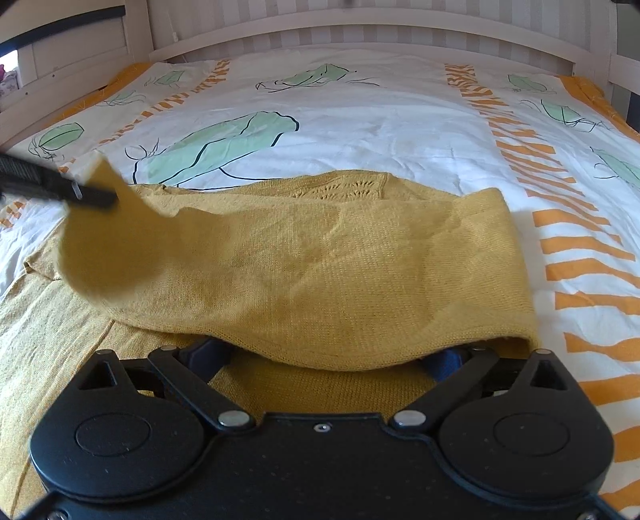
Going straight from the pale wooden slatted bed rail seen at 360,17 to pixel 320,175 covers 90.9 centimetres.
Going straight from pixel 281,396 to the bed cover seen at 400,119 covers 37.1 centimetres.
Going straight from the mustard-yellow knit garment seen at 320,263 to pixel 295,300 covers 2.4 centimetres.
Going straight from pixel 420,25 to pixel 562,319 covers 101.4 centimetres.
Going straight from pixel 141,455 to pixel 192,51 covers 141.1 centimetres.
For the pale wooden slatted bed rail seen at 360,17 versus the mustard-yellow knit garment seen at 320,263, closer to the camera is the mustard-yellow knit garment.
